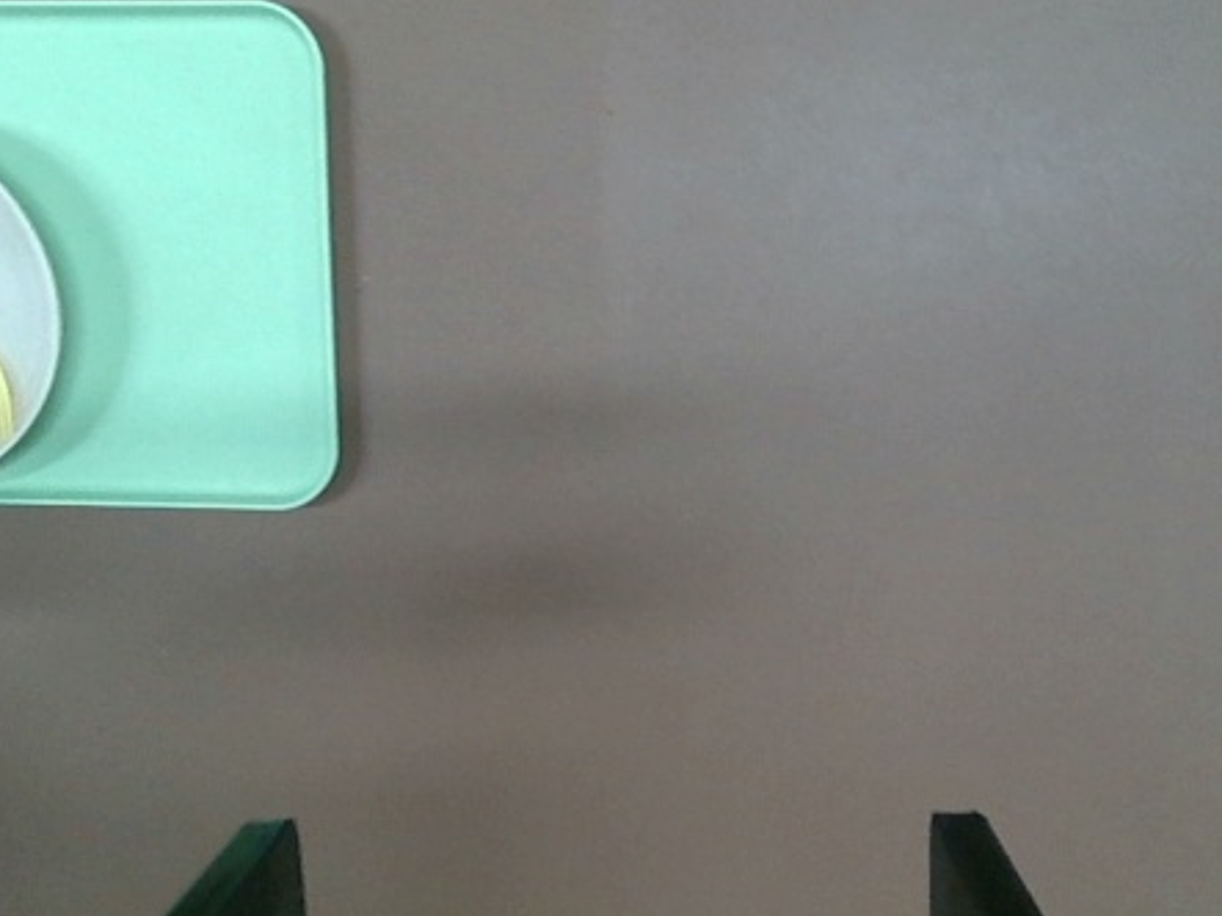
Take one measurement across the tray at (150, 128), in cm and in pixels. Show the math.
Actual size ≈ 26.7 cm
Edge pixels: (68, 4), (68, 503)
Apparent size = 503 - 4 = 499 px
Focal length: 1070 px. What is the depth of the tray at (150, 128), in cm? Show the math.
Distance = focal length · actual size / apparent size = 1070 · 26.7 / 499 = 57.3 cm
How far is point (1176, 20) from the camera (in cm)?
52.2
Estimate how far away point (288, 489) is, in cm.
58.7
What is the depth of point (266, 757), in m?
0.615
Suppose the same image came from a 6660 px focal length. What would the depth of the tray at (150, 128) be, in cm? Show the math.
Distance = focal length · actual size / apparent size = 6660 · 26.7 / 499 = 356.4 cm
